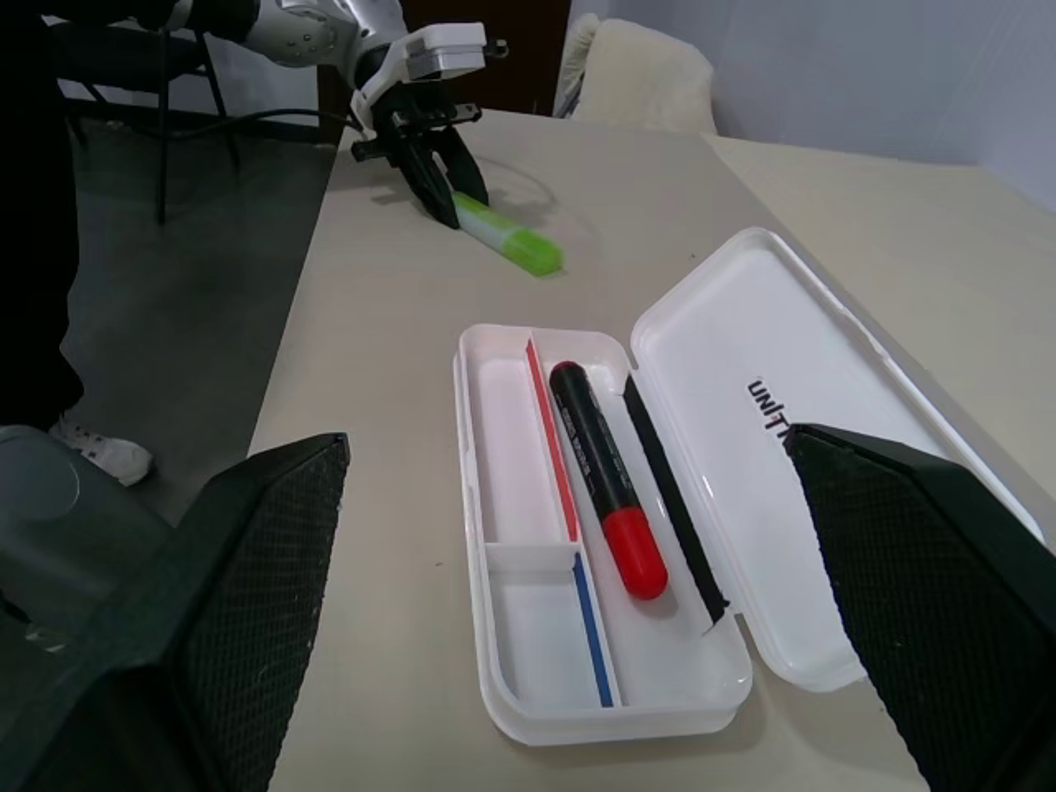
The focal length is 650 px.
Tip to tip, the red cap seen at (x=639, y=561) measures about 3.4 cm.
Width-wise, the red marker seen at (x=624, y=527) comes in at 1.6 cm.
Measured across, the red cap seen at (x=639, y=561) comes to 1.6 cm.
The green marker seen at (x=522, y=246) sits 42.2 cm from the camera.
